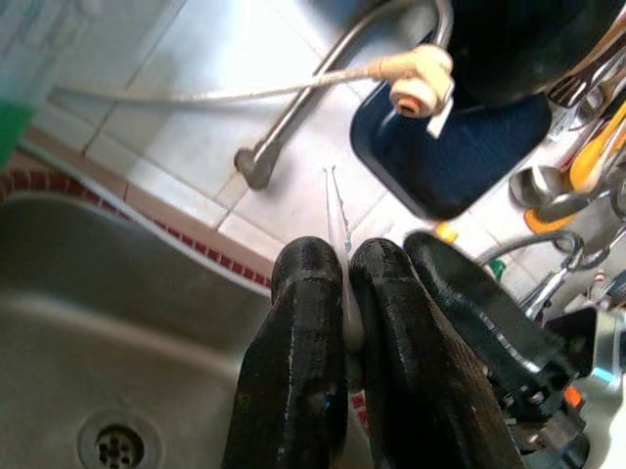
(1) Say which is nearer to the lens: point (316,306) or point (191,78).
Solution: Point (316,306)
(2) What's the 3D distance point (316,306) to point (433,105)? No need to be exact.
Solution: 32 cm
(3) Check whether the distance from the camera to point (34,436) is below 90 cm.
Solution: Yes
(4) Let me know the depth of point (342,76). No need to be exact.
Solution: 39 cm
